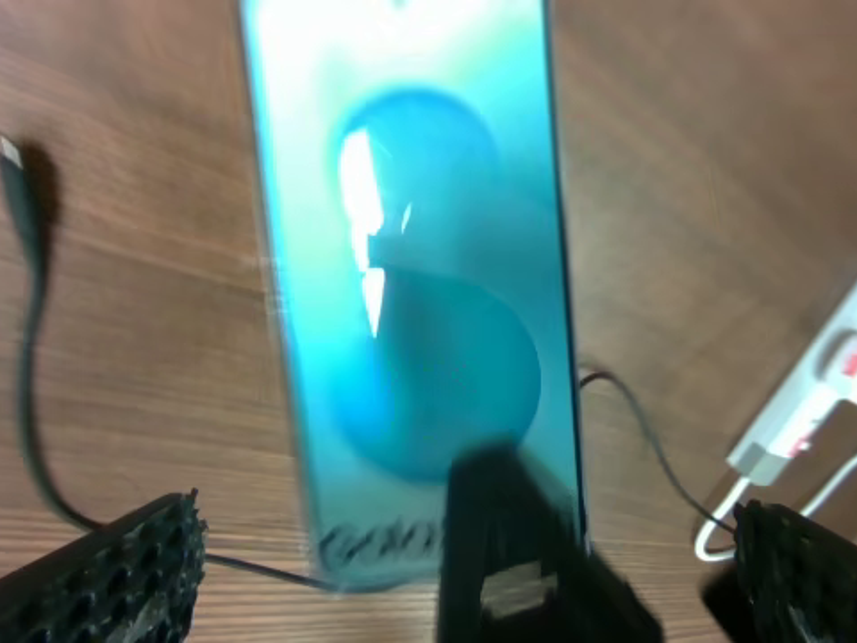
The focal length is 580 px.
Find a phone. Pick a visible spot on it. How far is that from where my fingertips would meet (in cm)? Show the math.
Where the fingertips would meet: at (475, 528), depth ≈ 9.5 cm
Phone: at (402, 83), depth ≈ 13.1 cm
Ahead = object depth − fingertip depth = 13.1 − 9.5 = 3.6 cm
Right of the fingertips ≈ -1.7 cm
Down from the fingertips ≈ -8.8 cm
Total distance = √(ahead² + right² + down²) = √(3.6² + (-1.7)² + (-8.8)²) = 9.7 cm
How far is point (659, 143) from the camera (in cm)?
29.8
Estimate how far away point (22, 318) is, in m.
0.204
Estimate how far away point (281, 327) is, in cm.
25.1
